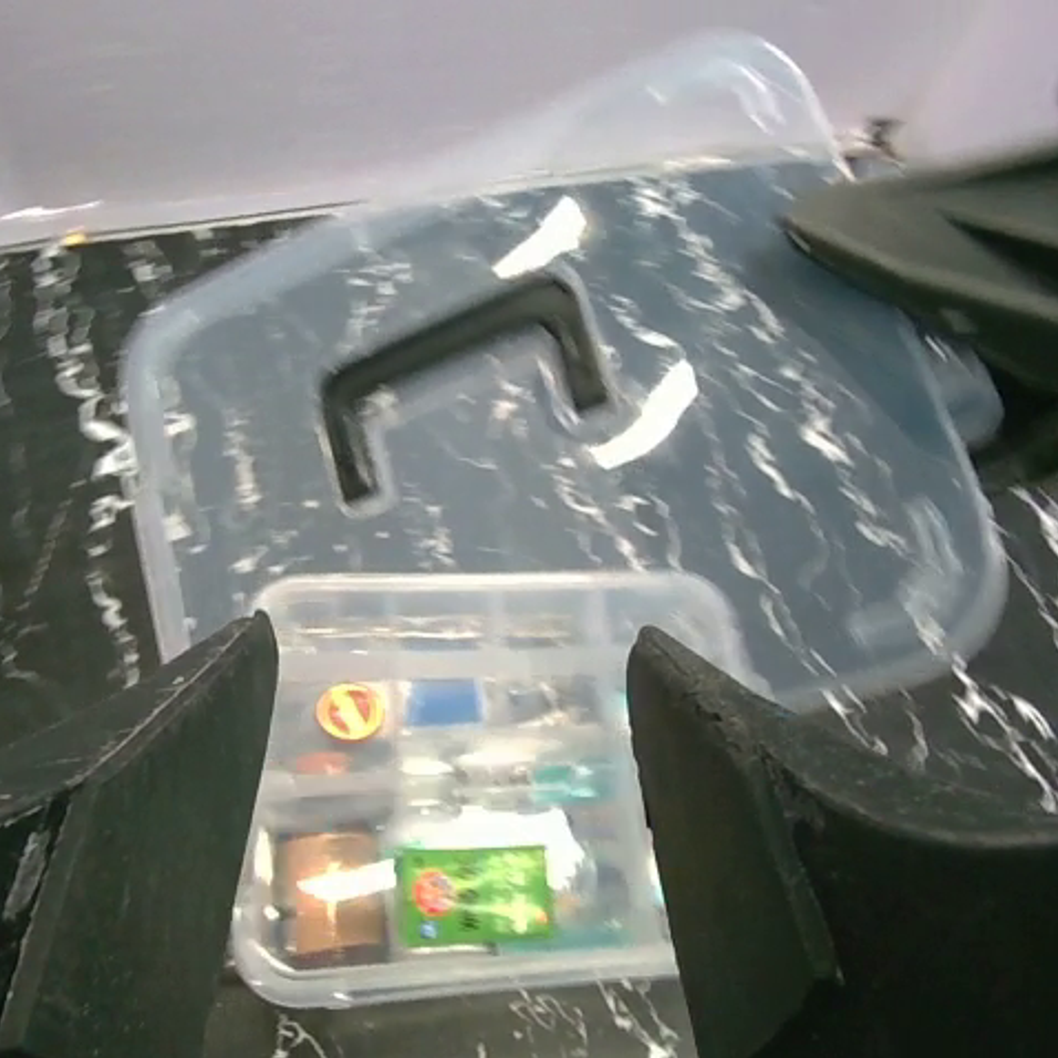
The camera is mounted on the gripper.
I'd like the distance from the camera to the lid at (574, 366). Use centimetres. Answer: roughly 21 cm
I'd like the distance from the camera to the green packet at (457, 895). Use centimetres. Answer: roughly 31 cm
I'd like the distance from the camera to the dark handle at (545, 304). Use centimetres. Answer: roughly 21 cm
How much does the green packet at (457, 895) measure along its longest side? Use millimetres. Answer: roughly 56 mm
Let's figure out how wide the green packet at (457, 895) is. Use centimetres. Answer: roughly 3 cm
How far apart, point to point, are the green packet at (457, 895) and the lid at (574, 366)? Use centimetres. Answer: roughly 20 cm
